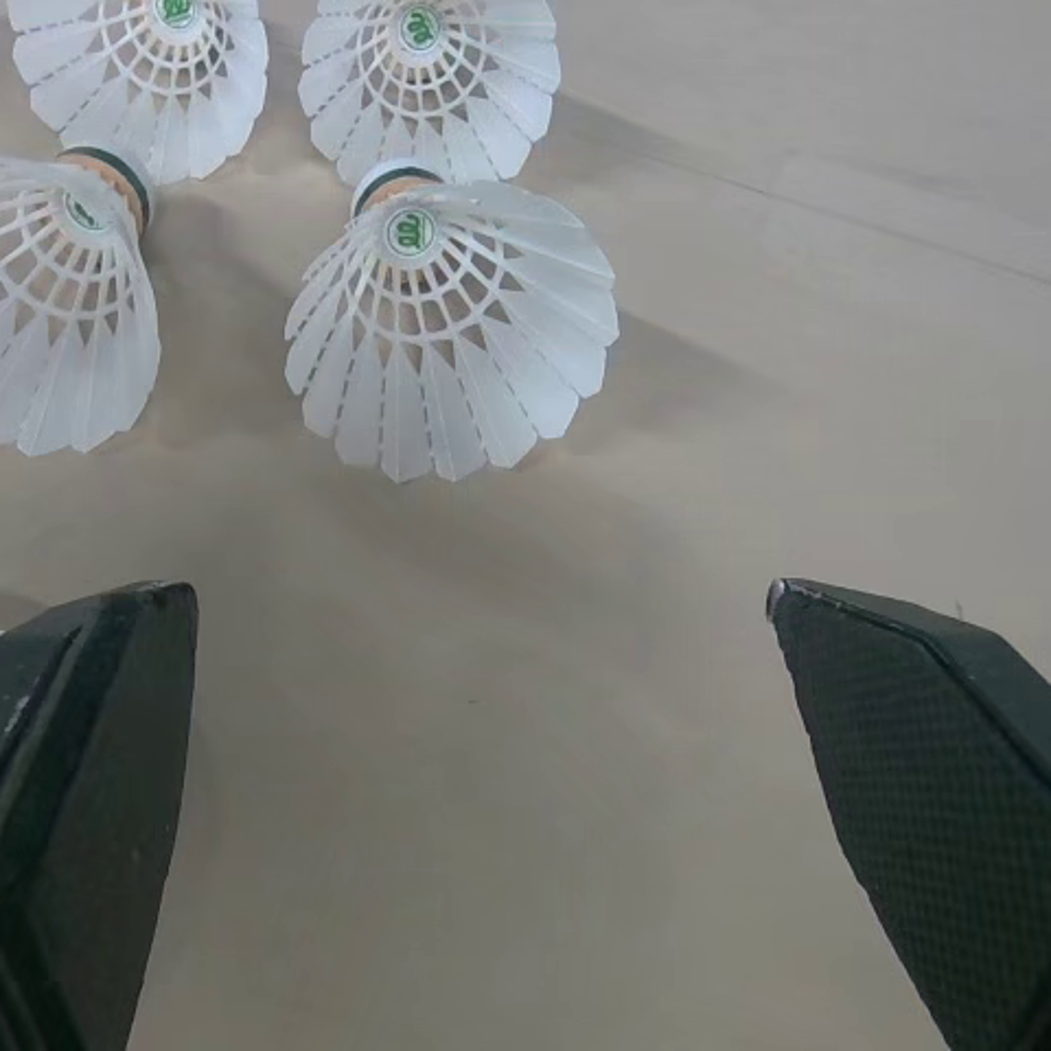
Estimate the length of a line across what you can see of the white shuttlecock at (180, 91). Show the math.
Physical span ≈ 5.8 cm
Endpoints: (31, 91), (263, 91)
Span in pixels = 263 - 31 = 232 px
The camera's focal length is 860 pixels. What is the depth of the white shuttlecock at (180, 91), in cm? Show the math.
Distance = focal length × physical span / span in pixels = 860 × 5.8 / 232 = 21.5 cm
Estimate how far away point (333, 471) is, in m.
0.170
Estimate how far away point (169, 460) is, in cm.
16.7
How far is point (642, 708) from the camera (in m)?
0.133
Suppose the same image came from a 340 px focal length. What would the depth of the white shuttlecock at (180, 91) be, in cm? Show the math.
Distance = focal length × physical span / span in pixels = 340 × 5.8 / 232 = 8.5 cm
